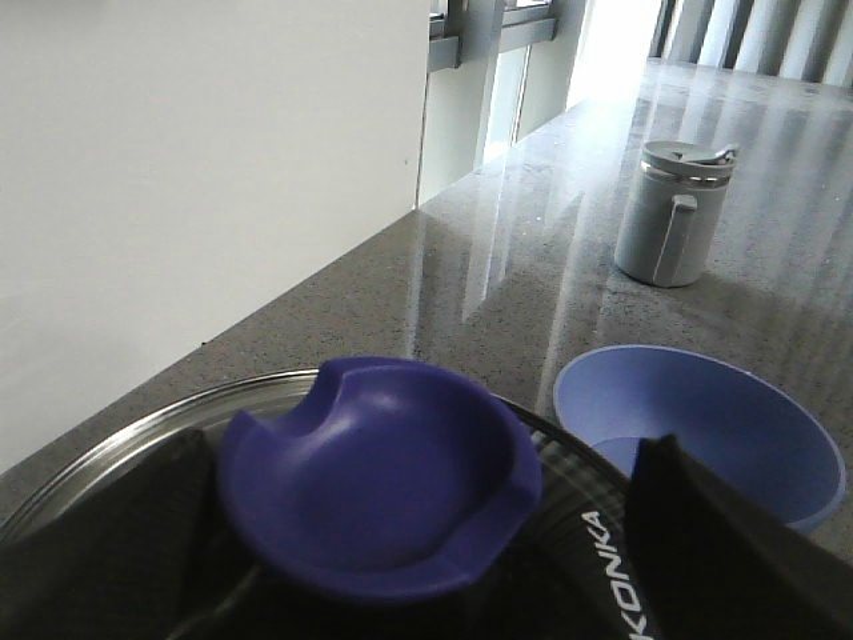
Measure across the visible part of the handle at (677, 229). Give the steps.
Real size ≈ 9.2 cm
Endpoints: (663, 285), (686, 195)
Size in the image = sqrt((686 - 663)^2 + (285 - 195)^2) = 93 px
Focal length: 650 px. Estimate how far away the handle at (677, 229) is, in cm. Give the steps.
Distance = focal length * real size / size in the image = 650 * 9.2 / 93 = 64.3 cm
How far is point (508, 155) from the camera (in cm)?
98.7
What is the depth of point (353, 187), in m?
0.61
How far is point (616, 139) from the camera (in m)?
1.14
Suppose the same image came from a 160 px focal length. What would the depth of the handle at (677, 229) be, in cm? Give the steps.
Distance = focal length * real size / size in the image = 160 * 9.2 / 93 = 15.8 cm
